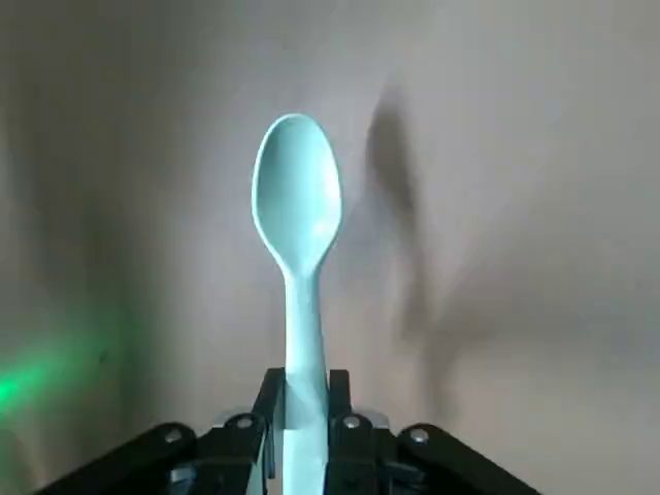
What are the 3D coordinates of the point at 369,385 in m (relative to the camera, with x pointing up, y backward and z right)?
(-0.068, -0.199, 0.019)

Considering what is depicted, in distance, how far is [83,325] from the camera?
0.332m

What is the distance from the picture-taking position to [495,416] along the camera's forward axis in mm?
174

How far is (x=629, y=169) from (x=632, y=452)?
0.358 ft

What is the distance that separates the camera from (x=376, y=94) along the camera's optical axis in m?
0.157

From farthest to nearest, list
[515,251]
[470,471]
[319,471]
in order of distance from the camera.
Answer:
1. [515,251]
2. [319,471]
3. [470,471]

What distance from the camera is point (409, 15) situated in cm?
14.7

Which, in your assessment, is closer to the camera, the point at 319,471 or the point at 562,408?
the point at 319,471

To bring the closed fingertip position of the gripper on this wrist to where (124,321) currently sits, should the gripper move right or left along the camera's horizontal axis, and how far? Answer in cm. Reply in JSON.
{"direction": "left", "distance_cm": 14.7}

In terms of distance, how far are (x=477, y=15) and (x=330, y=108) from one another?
0.211 ft

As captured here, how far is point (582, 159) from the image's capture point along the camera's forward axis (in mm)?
132

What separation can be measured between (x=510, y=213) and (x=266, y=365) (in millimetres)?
155

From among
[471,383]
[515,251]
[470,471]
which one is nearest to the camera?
[470,471]

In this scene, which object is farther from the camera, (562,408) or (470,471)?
(562,408)

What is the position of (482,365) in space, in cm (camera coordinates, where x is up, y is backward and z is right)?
(-5.0, -17.0, 6.4)

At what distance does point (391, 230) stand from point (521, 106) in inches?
2.61

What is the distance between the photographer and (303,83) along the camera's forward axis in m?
0.173

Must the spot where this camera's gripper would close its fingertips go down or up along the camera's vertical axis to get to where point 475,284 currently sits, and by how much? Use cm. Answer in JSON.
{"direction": "up", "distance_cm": 4.1}

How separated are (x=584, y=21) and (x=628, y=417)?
0.465 feet

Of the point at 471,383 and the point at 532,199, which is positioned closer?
the point at 532,199

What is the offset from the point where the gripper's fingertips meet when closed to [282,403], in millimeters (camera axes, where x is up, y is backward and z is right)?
(2, 19, -8)

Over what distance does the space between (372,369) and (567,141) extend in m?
0.128

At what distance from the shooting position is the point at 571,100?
12.9cm

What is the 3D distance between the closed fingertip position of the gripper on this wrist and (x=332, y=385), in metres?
0.025

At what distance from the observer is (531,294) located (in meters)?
0.152

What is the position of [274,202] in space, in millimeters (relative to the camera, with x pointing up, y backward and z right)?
(17, -149, -21)

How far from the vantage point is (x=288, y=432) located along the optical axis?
132 mm
